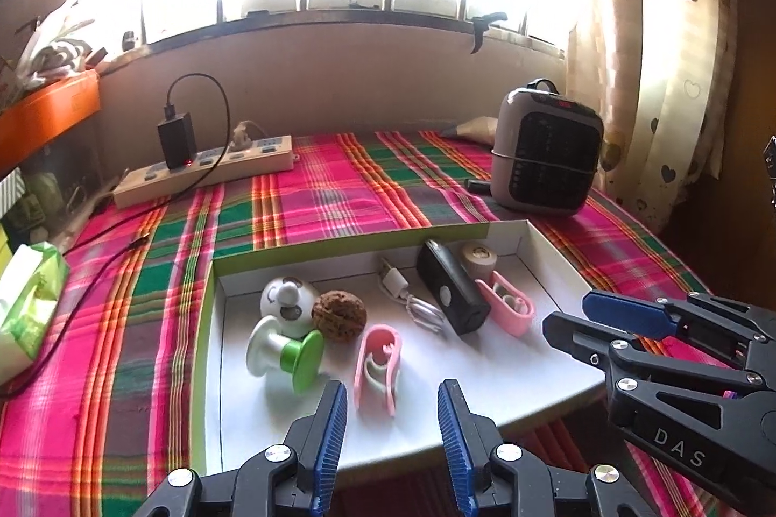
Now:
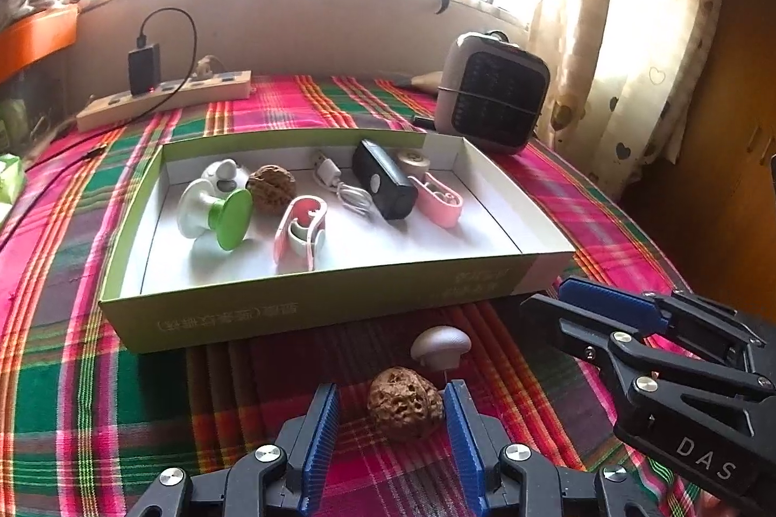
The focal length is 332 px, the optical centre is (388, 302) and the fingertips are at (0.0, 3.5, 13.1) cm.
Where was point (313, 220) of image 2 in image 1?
[390, 359]
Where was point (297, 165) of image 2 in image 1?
[360, 271]
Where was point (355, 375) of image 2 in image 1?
[441, 515]
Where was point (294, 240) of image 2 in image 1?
[373, 383]
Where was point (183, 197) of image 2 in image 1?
[251, 336]
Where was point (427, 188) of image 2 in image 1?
[496, 293]
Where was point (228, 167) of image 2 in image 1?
[290, 292]
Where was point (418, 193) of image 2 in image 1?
[491, 306]
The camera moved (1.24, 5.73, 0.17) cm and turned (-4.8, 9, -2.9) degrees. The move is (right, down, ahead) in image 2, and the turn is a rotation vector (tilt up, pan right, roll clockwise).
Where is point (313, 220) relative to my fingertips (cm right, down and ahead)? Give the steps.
In image 1: (390, 359)
Lens distortion: small
Without the rotation = (390, 359) rotated by (4.8, -9, 2.9) degrees = (336, 330)
Disparity in y = 330 - 220 = 110 px
Pixels from centre = 330 - 302 = 28 px
Depth = (focal length * move down - pixels from centre * move ahead) / disparity = (332 * 5.73 - 28 * 0.17) / 110 = (1902.36 - 4.76) / 110 = 1897.6 / 110 = 17.3 cm
Right of the camera ~ -4.1 cm
Down from the camera ~ -4.4 cm
Offset = (right, down, depth) - fingertips = (-4.1, -4.4, 17.3) - (0.0, 3.5, 13.1) = (-4.1, -7.9, 4.2) cm
Between the fingers? no
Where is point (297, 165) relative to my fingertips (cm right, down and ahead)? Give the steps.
In image 1: (360, 271)
Lens distortion: too large to triangulate
Depth by eye ~ 22.1 cm
Right of the camera ~ -6.7 cm
Down from the camera ~ -9.9 cm
Offset = (right, down, depth) - fingertips = (-6.7, -9.9, 22.1) - (0.0, 3.5, 13.1) = (-6.7, -13.4, 9.0) cm
Between the fingers? no
